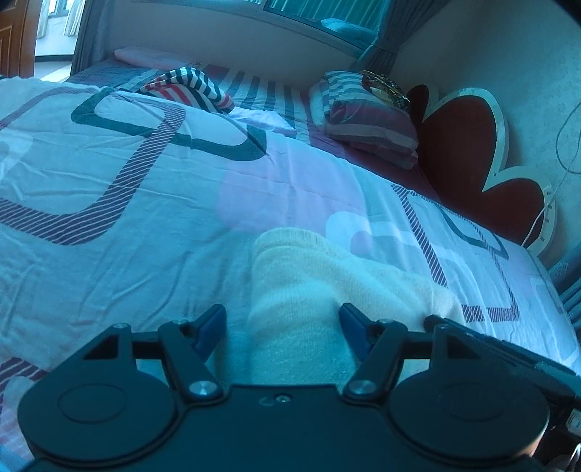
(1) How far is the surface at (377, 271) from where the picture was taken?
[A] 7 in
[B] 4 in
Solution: [A] 7 in
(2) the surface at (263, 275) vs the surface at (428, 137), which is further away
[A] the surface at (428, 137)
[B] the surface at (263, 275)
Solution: [A] the surface at (428, 137)
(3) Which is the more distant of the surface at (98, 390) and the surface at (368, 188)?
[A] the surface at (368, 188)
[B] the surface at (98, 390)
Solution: [A] the surface at (368, 188)
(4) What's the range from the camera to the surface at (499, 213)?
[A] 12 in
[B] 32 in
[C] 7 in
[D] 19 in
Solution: [B] 32 in
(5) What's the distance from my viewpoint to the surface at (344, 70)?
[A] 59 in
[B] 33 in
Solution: [A] 59 in
